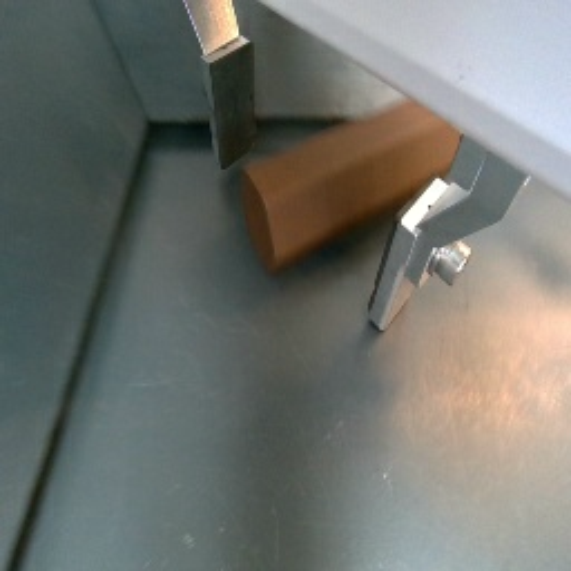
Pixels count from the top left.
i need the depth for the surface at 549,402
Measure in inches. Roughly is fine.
5 in
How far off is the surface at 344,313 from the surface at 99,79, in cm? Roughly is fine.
14 cm
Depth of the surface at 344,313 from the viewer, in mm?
134 mm
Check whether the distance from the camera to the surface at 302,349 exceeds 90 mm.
yes
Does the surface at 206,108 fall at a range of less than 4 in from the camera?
no
